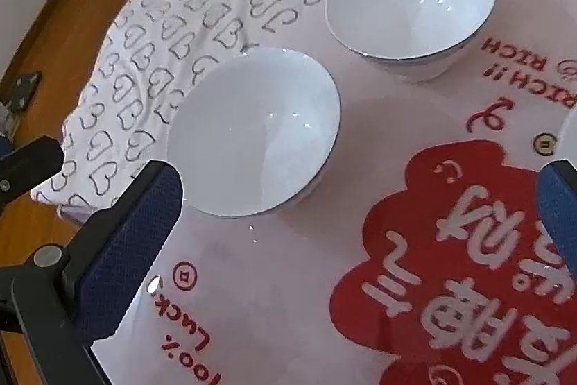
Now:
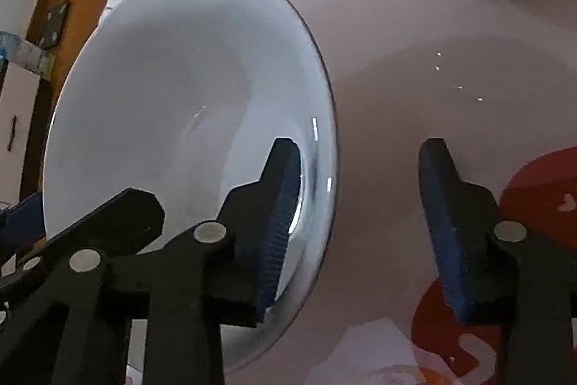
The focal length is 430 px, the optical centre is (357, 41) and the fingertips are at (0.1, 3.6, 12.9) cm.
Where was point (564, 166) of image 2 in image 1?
[436, 153]
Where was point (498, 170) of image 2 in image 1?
[403, 156]
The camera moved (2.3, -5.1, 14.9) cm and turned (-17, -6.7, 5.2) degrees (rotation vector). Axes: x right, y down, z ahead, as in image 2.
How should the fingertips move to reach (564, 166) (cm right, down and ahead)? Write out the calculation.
Match in image 1: (436, 153)
Lens distortion: large, but it mostly cancels out here
Without the rotation = (436, 153) rotated by (17, 6.7, -5.2) degrees = (491, 14)
Shift in y = 14 − 166 = -152 px
Pixels from centre = 14 − 41 = -27 px
Depth = (focal length × move down − pixels from centre × move ahead) / shift = (430 × (-5.1) − (-27) × 14.9) / (-152) = (-2193 − (-402.3)) / (-152) = -1790.7 / (-152) = 11.8 cm
Right of the camera ≈ 6.4 cm
Down from the camera ≈ 3.9 cm
From the fingertips = (right, down, depth) − fingertips = (6.4, 3.9, 11.8) − (0.1, 3.6, 12.9) = (6.3, 0.3, -1.1) cm
Would closing now pinch that exact spot? no
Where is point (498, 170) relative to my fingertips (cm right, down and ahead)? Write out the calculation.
Match in image 1: (403, 156)
Lens distortion: large, but it mostly cancels out here
Without the rotation = (403, 156) rotated by (17, 6.7, -5.2) degrees = (457, 20)
Shift in y = 20 − 170 = -150 px
Pixels from centre = 20 − 41 = -21 px
Depth = (focal length × move down − pixels from centre × move ahead) / shift = (430 × (-5.1) − (-21) × 14.9) / (-150) = (-2193 − (-312.9)) / (-150) = -1880.1 / (-150) = 12.5 cm
Right of the camera ≈ 4.4 cm
Down from the camera ≈ 4.0 cm
From the fingertips = (right, down, depth) − fingertips = (4.4, 4.0, 12.5) − (0.1, 3.6, 12.9) = (4.3, 0.4, -0.4) cm
Would closing now pinch that exact spot? maybe
